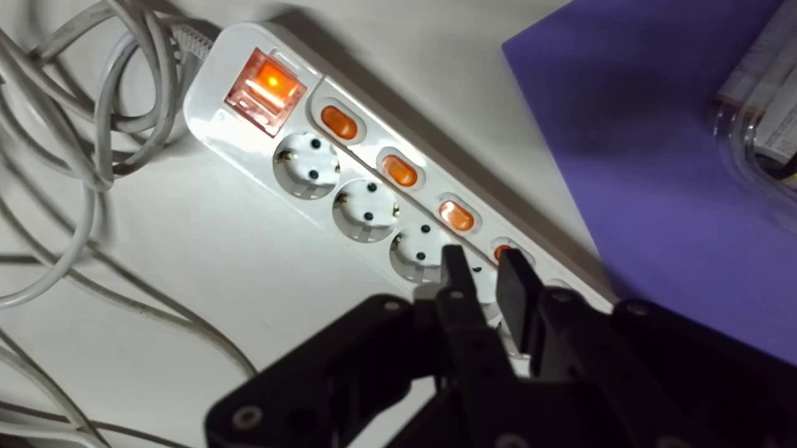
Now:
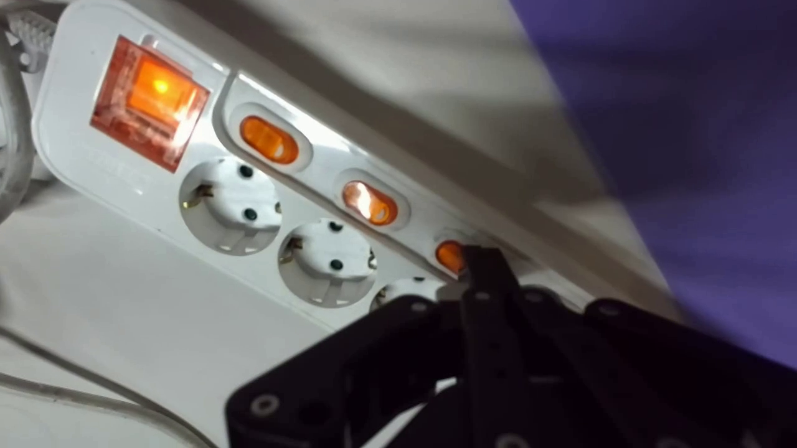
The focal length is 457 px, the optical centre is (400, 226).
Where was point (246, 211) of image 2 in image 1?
[311, 172]
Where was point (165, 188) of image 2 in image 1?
[266, 149]
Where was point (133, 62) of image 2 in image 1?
[259, 64]
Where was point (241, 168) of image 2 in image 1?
[313, 141]
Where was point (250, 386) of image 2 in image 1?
on the gripper
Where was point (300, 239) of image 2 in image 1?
[346, 195]
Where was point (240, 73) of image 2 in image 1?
[326, 78]
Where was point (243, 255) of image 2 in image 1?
[309, 200]
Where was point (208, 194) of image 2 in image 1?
[287, 157]
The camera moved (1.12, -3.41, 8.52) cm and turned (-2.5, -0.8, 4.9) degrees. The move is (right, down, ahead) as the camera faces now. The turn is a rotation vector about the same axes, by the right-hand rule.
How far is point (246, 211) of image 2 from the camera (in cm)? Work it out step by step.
Same point in image 1: (311, 172)
Lens distortion: small
With the camera's turn undone = (311, 172) rotated by (2.5, 0.8, -4.9) degrees = (312, 159)
Shift in x = 312 - 246 = 66 px
Pixels from centre = 312 - 400 = -88 px
Depth = (focal length × move right - pixels from centre × move ahead) / shift = (457 × 1.12 - (-88) × 8.52) / 66 = (511.84 - (-749.76)) / 66 = 1261.6 / 66 = 19.1 cm
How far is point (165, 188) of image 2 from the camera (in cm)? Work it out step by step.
Same point in image 1: (266, 149)
Lens distortion: small
With the camera's turn undone = (266, 149) rotated by (2.5, 0.8, -4.9) degrees = (265, 140)
Shift in x = 265 - 165 = 100 px
Pixels from centre = 265 - 400 = -135 px
Depth = (focal length × move right - pixels from centre × move ahead) / shift = (457 × 1.12 - (-135) × 8.52) / 100 = (511.84 - (-1150.2)) / 100 = 1662.04 / 100 = 16.6 cm
